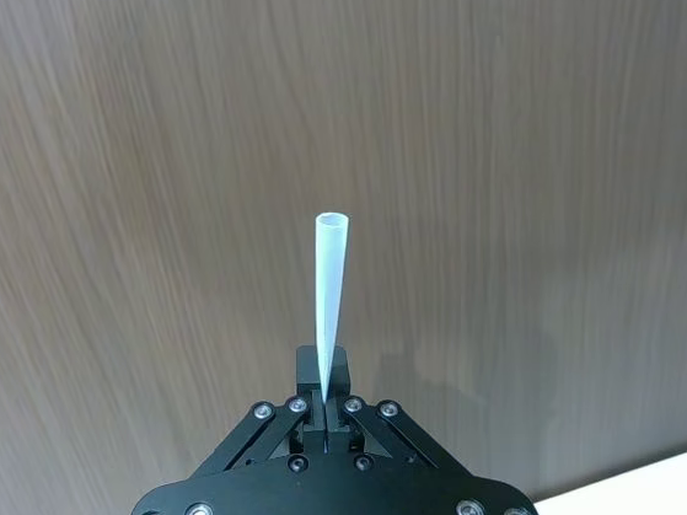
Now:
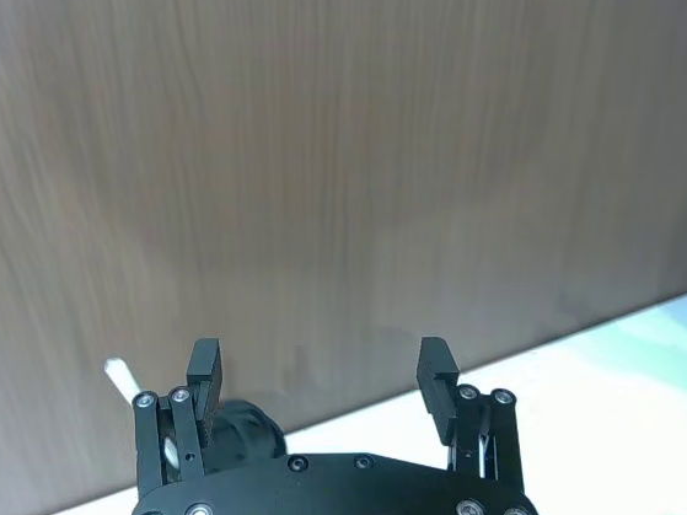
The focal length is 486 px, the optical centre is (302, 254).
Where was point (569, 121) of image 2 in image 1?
out of view
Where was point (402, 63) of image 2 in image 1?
[552, 28]
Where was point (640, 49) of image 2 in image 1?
out of view
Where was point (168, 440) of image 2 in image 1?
moved
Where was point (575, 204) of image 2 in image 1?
out of view
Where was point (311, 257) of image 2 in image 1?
[427, 297]
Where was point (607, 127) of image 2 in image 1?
out of view
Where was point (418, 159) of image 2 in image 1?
[573, 160]
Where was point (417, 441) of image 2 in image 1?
out of view
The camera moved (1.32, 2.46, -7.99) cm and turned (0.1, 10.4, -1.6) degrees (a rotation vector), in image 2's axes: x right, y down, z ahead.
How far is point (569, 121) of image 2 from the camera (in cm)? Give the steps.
Same point in image 1: out of view, so can't triangulate
Depth: about 42.0 cm
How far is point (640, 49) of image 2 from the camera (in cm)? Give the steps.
Same point in image 1: out of view, so can't triangulate
Depth: about 41.9 cm
